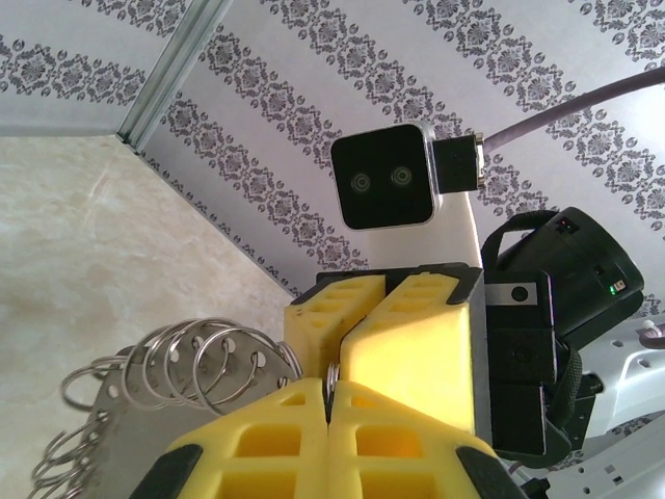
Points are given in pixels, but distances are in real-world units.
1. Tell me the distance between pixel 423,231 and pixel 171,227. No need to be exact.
Around 484 mm
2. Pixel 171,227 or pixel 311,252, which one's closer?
Pixel 171,227
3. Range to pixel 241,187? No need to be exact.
Around 734 mm
